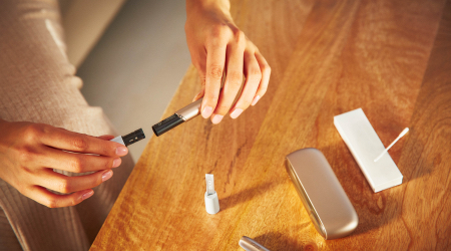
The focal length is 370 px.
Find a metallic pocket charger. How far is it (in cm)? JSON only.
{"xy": [321, 194], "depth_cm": 37.4}
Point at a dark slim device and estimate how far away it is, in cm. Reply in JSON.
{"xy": [178, 117], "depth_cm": 40.8}
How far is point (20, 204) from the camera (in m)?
0.444
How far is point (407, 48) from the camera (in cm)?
49.5
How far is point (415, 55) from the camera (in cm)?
48.7
